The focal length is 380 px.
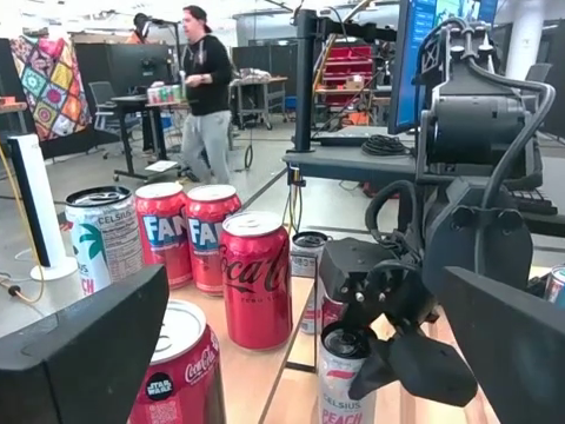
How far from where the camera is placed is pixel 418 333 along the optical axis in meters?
0.31

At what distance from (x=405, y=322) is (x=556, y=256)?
9.235ft

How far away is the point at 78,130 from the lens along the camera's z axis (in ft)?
17.31

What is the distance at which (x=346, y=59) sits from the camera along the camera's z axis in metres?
5.23

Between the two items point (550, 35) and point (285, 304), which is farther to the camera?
point (550, 35)

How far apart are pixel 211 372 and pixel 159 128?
15.002ft

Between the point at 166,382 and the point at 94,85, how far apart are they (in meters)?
5.33

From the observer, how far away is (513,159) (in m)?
0.24

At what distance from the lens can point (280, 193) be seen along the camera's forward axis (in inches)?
149.56

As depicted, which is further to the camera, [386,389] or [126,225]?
[386,389]

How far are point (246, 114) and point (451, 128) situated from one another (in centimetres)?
585.0

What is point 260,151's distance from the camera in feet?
17.17

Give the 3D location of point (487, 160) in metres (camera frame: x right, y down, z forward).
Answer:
(0.150, -0.038, 0.283)

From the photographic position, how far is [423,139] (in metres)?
0.29

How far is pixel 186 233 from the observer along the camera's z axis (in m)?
0.45

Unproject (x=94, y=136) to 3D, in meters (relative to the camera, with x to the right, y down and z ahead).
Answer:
(-2.743, -1.108, 5.462)

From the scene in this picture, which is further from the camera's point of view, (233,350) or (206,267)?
(206,267)
